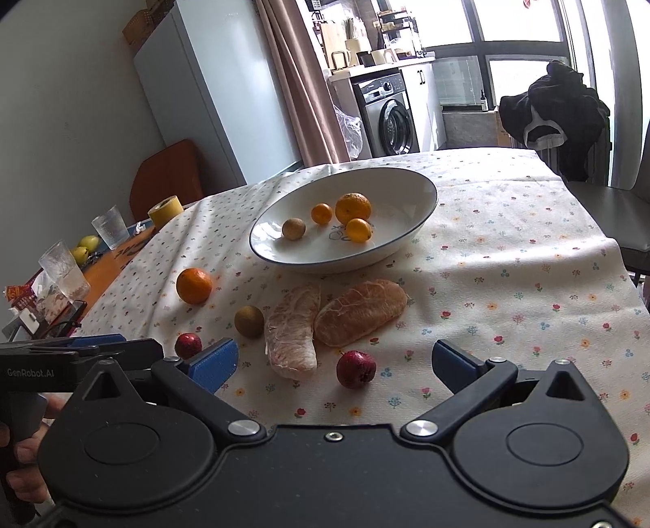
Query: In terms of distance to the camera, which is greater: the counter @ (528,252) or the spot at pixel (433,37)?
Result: The spot at pixel (433,37)
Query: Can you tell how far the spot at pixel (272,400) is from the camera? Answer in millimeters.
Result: 195 mm
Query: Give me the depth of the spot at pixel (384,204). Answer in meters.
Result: 0.354 m
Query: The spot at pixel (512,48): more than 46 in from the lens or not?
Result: Yep
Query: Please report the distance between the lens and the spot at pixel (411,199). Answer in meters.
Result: 0.327 m
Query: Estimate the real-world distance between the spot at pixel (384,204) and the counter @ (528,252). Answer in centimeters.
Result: 17.9 cm
